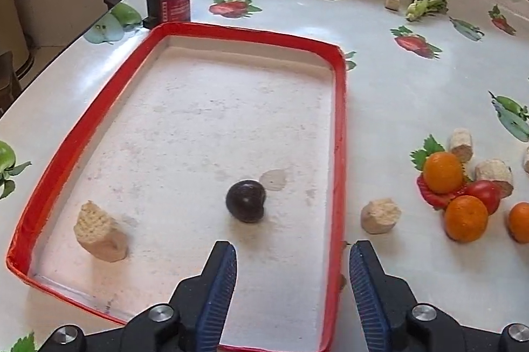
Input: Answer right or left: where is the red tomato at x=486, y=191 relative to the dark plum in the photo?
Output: right
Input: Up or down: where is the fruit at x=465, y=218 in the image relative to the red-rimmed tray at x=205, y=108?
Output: down
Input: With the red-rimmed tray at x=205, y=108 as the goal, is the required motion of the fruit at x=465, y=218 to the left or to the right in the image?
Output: left
